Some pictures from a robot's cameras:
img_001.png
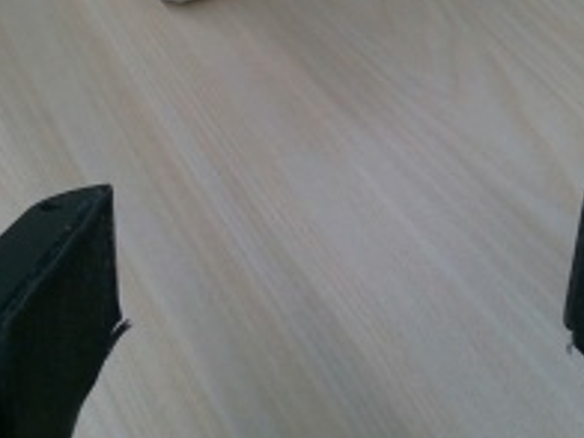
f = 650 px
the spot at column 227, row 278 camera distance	8.3 inches.
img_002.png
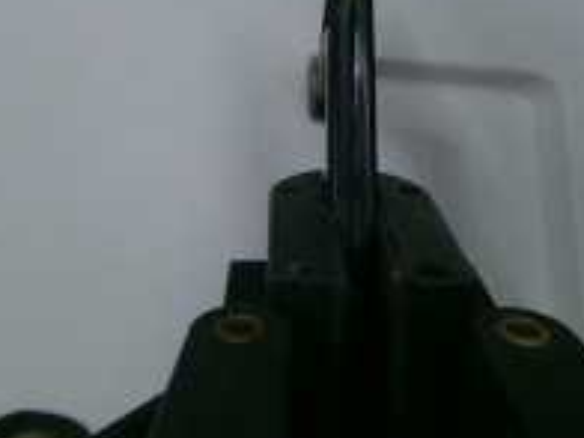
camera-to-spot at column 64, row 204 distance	4.5 inches.
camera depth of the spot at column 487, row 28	5.8 inches.
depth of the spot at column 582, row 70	5.8 inches.
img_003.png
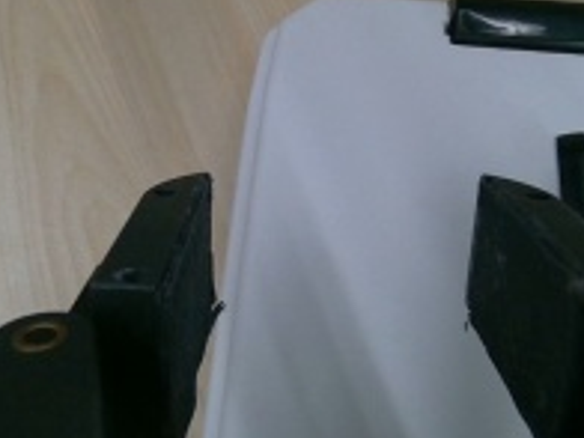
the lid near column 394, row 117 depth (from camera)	7.2 inches.
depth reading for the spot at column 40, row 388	2.4 inches.
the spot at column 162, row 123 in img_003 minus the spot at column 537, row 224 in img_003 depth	5.0 inches.
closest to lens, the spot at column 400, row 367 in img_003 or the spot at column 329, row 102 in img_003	The spot at column 400, row 367 in img_003.
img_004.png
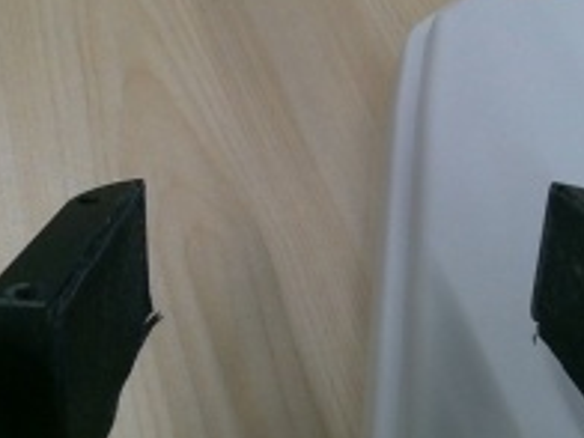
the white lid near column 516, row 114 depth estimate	5.8 inches.
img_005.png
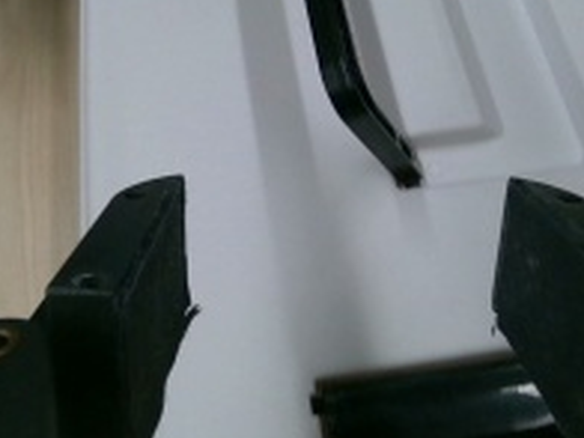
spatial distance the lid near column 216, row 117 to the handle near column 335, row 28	2.0 inches.
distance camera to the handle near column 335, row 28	5.6 inches.
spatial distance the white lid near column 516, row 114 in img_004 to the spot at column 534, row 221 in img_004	1.0 inches.
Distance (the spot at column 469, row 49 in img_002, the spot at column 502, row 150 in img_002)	0.9 inches.
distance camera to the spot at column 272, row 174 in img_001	8.9 inches.
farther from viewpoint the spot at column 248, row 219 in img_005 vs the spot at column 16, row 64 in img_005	The spot at column 16, row 64 in img_005.
